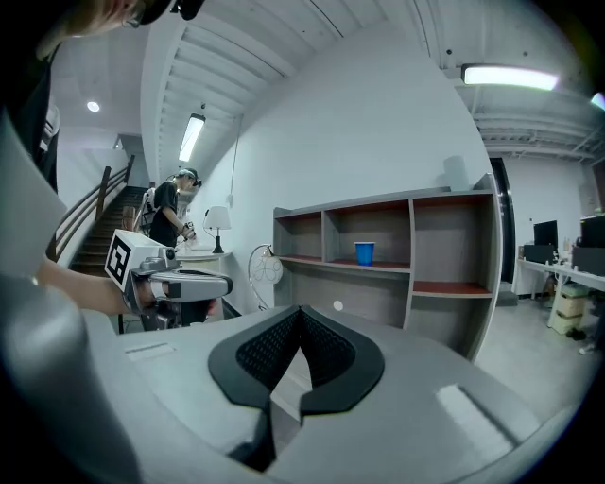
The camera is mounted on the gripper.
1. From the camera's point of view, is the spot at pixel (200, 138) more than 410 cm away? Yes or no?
no
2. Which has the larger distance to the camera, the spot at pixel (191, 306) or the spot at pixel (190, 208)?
the spot at pixel (190, 208)
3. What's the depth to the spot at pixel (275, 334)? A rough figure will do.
about 7 cm
